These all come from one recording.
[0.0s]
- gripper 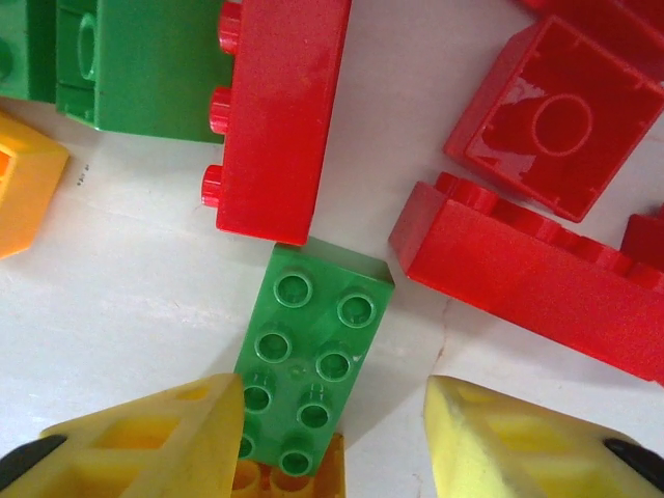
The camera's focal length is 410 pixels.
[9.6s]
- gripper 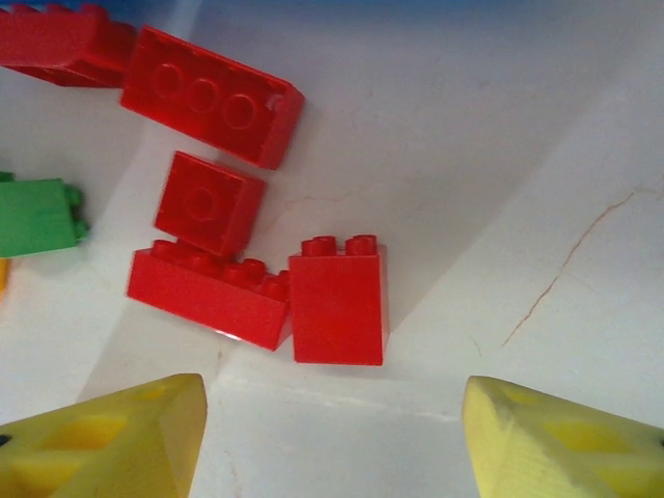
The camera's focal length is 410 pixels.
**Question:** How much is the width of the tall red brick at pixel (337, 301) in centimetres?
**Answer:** Approximately 3.2 centimeters

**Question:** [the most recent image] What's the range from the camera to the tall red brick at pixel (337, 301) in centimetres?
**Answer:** Approximately 13.8 centimeters

